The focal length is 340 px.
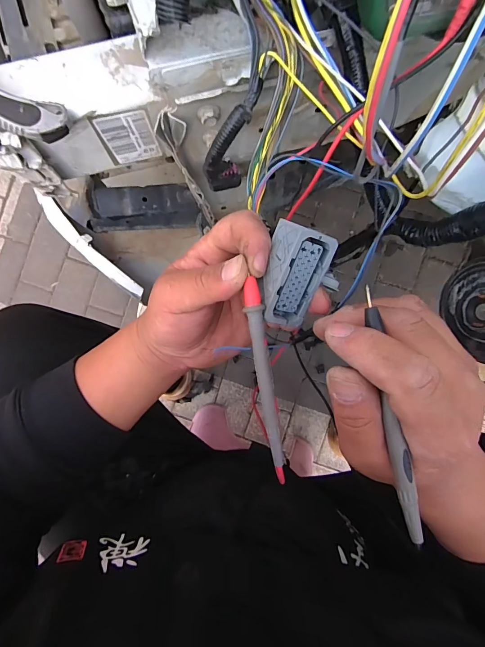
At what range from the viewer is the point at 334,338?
0.184 metres

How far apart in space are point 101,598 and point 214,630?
0.071 m

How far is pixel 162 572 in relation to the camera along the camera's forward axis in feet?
0.778

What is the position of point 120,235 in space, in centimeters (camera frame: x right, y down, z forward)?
(-23.4, -17.0, 65.9)

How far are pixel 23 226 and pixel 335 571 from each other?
102.5cm

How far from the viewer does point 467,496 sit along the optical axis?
0.238m

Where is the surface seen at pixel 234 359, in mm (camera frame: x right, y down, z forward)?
(-21, 95, 896)

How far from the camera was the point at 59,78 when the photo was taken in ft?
1.014

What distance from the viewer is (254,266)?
0.719ft

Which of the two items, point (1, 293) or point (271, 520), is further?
point (1, 293)

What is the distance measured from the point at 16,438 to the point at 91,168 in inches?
11.34

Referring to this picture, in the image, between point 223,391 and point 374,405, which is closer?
point 374,405

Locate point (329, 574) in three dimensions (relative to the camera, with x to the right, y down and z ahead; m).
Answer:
(0.079, 0.228, 0.311)

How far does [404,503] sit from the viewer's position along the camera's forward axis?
7.37 inches

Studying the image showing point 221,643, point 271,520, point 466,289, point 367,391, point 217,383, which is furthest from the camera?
point 217,383

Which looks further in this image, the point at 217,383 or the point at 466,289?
the point at 217,383

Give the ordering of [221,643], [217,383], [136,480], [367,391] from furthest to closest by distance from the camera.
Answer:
[217,383]
[136,480]
[221,643]
[367,391]

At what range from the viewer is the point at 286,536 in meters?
0.339

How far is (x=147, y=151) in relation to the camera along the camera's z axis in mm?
378

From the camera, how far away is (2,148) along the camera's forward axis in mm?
305

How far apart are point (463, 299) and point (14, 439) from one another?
1.247 feet

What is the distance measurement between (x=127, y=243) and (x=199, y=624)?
602mm

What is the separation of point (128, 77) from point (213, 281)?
221 mm
